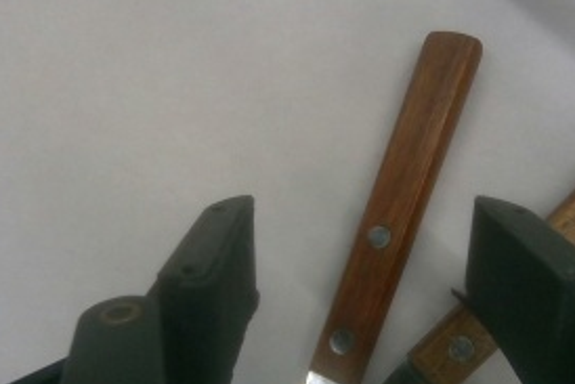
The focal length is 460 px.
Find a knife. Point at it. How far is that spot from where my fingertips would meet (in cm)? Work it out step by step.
Where the fingertips would meet: pixel (356, 223), depth: about 11.2 cm
Knife: pixel (450, 57), depth: about 12.4 cm
Forward = object depth - fingertip depth = 12.4 - 11.2 = 1.2 cm
Right of the fingertips: about 2.7 cm
Down from the fingertips: about -4.5 cm
Distance = sqrt(forward^2 + right^2 + down^2) = sqrt(1.2^2 + 2.7^2 + (-4.5)^2) = 5.4 cm
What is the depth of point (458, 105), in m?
0.123
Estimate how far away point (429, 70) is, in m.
0.125
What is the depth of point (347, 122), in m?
0.135
